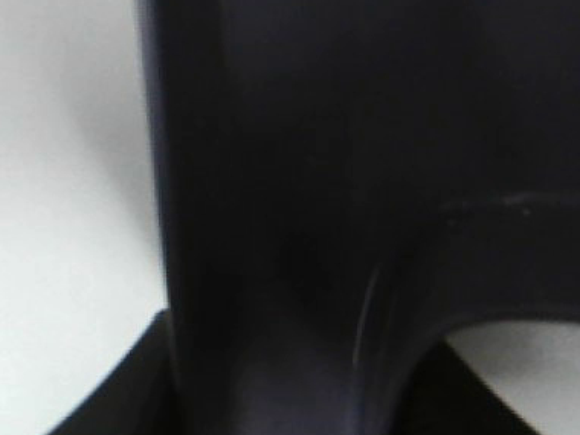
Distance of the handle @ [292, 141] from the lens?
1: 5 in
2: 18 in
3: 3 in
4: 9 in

1

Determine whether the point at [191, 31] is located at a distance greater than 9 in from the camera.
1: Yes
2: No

2

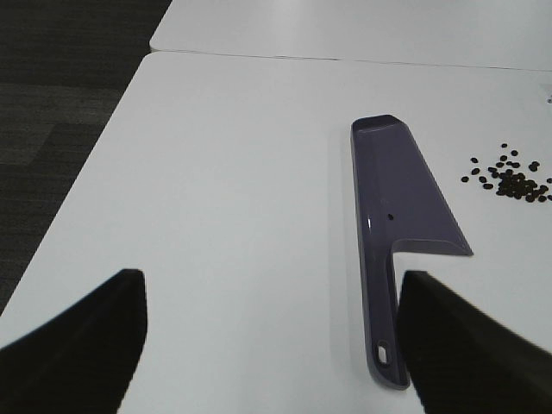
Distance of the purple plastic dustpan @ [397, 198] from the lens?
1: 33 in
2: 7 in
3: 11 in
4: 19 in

4

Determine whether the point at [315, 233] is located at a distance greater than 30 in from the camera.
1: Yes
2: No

2

